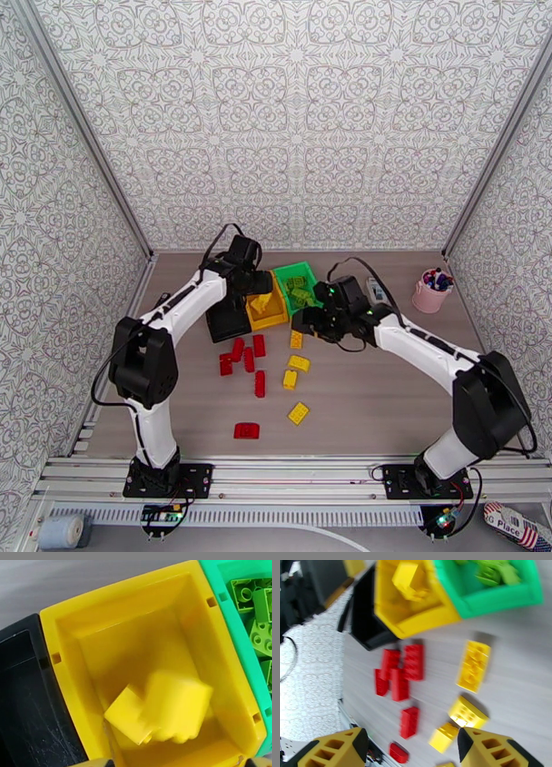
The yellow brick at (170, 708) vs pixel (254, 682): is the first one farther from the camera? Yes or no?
Yes.
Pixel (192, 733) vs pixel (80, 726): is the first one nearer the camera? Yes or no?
No.
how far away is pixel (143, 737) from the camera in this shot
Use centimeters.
It's about 19 cm away.
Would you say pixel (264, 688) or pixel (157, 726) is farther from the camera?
Pixel (157, 726).
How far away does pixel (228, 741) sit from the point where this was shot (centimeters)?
Roughly 21 cm from the viewpoint.
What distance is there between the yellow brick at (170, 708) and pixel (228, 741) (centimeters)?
Roughly 7 cm.
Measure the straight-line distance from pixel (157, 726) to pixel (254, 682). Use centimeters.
The distance is about 8 cm.
